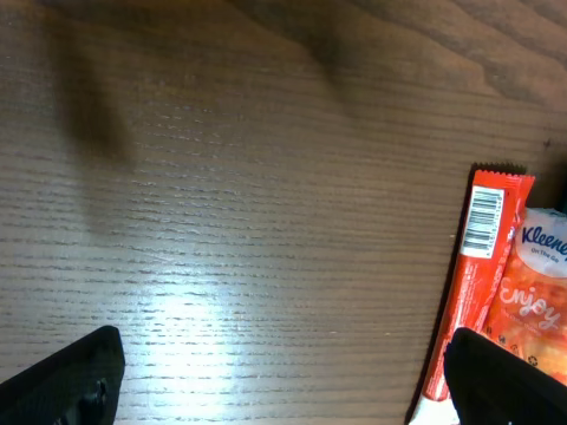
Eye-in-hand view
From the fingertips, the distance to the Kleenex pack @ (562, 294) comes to 5.5 inches.
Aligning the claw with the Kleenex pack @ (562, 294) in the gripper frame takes 4.8 inches to the right and 1.2 inches down.
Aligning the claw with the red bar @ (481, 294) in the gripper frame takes 3.8 inches to the right and 1.8 inches down.
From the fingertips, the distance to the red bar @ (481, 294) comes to 5.2 inches.
